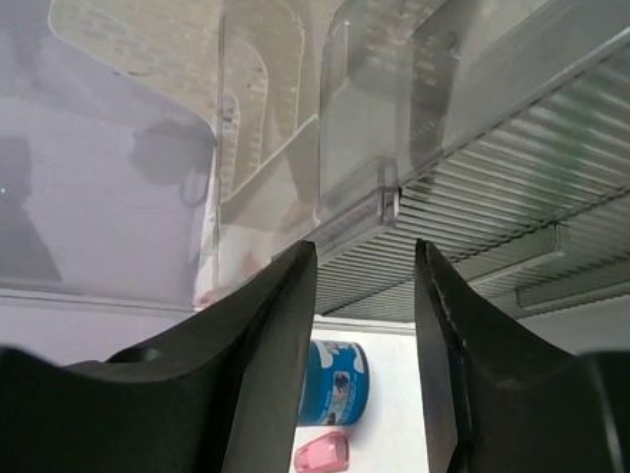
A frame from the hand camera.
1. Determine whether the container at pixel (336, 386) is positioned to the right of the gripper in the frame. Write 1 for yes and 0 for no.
0
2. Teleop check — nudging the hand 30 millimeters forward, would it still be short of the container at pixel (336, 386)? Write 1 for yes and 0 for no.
1
